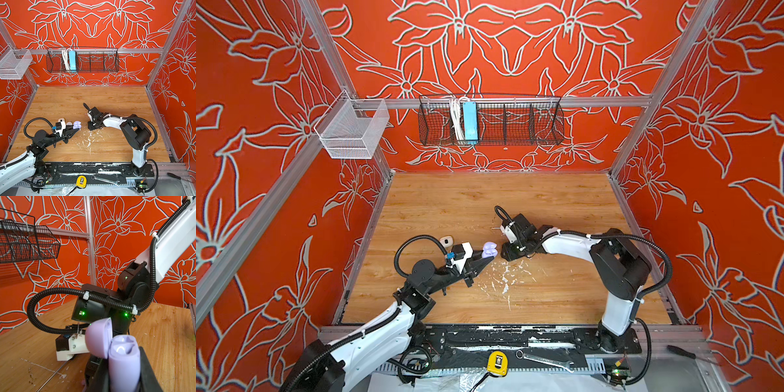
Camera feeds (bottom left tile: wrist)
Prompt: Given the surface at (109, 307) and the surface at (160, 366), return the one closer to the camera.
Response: the surface at (109, 307)

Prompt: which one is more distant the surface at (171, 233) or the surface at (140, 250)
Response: the surface at (140, 250)

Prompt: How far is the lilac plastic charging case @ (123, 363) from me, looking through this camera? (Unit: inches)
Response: 2.4 inches

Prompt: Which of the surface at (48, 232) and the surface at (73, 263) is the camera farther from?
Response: the surface at (73, 263)

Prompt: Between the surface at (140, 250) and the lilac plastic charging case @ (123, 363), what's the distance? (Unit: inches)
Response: 28.8 inches

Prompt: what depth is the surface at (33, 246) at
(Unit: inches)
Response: 23.5 inches

